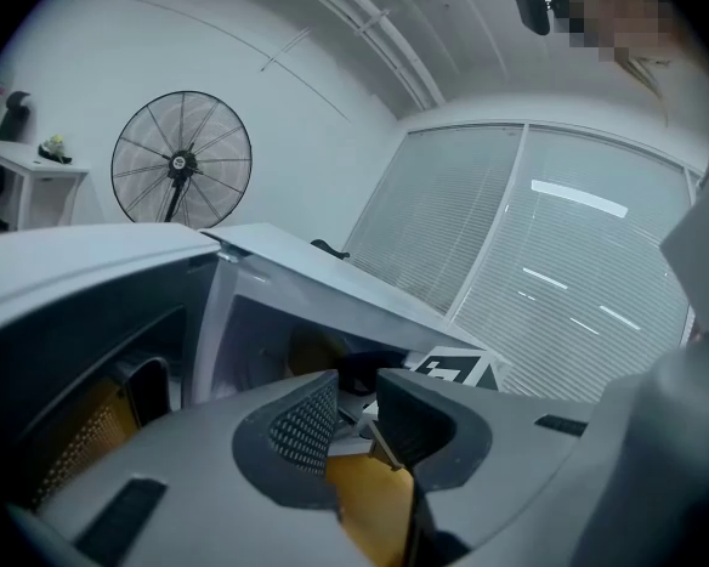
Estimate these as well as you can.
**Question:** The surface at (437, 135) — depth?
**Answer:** 1.25 m

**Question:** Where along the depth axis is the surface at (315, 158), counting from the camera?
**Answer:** 1.35 m

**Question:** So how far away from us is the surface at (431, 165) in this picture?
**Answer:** 1.22 m

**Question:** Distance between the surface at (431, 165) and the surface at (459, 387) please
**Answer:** 1.61 m

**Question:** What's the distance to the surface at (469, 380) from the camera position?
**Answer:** 0.10 m

